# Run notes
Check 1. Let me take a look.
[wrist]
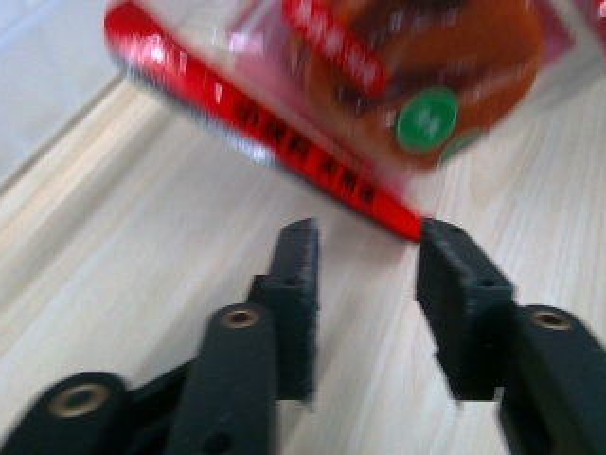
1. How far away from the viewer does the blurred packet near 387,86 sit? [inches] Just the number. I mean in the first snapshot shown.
4.0
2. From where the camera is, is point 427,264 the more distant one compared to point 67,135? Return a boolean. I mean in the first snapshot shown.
False
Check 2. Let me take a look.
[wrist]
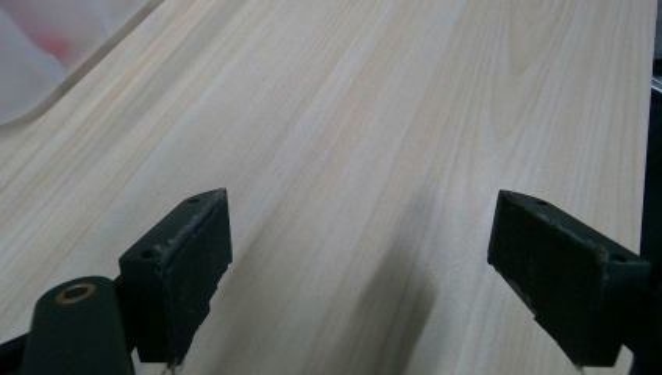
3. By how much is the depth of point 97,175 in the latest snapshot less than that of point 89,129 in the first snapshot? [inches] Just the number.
1.9
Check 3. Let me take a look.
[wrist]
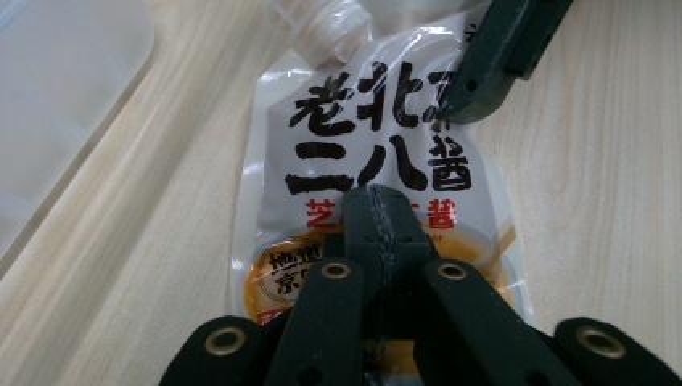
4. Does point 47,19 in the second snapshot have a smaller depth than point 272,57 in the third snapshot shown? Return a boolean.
True
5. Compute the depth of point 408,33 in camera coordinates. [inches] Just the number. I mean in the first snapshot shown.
3.7
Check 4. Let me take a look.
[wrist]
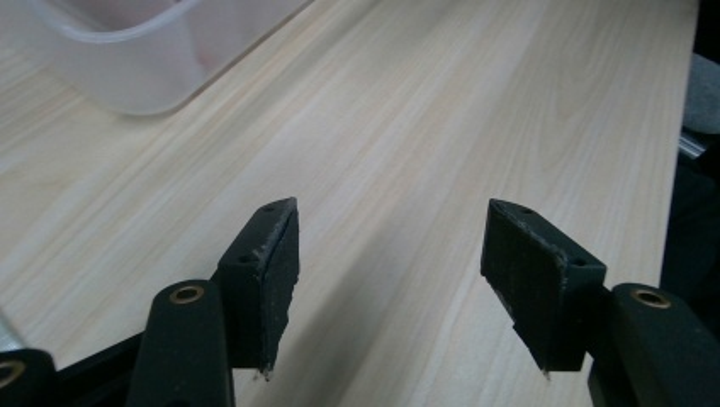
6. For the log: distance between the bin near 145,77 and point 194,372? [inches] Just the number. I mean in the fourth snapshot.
4.9
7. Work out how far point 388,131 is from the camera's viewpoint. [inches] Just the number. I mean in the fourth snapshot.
7.2
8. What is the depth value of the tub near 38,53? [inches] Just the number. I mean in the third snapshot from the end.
4.3
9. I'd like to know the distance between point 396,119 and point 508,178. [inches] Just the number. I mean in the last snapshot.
2.5
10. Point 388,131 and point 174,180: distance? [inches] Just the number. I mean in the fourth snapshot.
3.9
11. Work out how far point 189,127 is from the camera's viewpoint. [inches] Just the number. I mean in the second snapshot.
5.1
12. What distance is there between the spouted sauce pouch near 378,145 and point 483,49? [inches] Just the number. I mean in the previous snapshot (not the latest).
1.5
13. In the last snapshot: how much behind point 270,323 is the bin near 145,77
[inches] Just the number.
2.5
